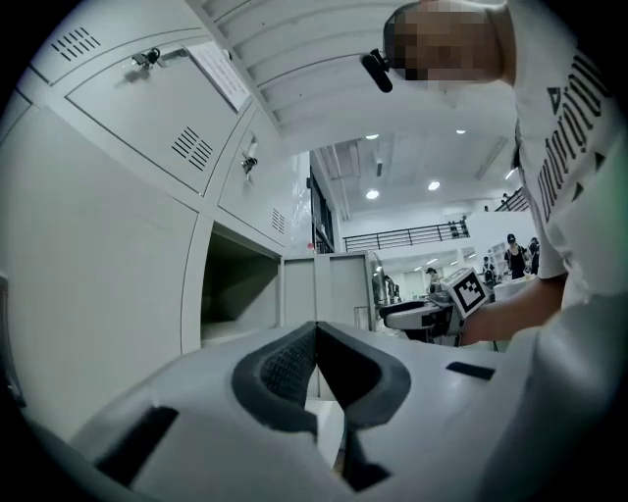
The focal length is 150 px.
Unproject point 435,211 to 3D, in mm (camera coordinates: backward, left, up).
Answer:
(-5577, -5516, 1719)

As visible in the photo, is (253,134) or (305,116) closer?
(253,134)

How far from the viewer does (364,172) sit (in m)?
4.784

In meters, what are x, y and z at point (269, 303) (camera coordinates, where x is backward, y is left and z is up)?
(-0.458, 0.147, -0.180)

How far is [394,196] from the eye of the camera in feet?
18.963

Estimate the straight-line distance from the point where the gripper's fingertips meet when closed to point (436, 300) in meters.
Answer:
0.250

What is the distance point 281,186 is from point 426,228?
7.135 metres

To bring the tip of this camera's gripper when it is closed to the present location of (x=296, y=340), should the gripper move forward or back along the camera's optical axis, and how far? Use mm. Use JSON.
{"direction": "back", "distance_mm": 32}

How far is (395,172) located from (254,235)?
6056 mm

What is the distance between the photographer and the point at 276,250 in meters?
0.409

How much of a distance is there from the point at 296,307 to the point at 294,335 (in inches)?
13.50

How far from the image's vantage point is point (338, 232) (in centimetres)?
572.0

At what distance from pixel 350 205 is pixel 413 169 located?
2.941m

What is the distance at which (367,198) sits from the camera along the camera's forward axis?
5985 mm

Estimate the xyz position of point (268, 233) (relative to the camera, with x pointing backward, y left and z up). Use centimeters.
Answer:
(-38.1, 12.2, 4.0)

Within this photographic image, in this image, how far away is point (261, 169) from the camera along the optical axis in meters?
0.376

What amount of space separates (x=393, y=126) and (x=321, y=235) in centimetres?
301.1

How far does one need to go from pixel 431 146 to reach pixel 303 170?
4.624 meters

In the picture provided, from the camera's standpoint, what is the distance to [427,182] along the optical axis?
4.922m

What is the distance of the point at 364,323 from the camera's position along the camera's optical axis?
360 millimetres

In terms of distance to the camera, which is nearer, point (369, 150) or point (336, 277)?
point (336, 277)

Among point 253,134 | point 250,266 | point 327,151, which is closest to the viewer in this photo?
point 253,134

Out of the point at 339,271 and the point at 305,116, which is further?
the point at 305,116

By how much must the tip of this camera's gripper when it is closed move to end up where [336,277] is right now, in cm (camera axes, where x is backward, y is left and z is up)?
(-29.9, -5.3, -2.9)

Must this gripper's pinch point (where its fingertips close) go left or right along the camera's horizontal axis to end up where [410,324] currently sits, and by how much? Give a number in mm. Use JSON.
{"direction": "right", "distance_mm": 156}

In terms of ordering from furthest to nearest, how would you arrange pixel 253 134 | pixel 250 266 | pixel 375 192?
1. pixel 375 192
2. pixel 250 266
3. pixel 253 134

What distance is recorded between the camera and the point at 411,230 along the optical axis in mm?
5709
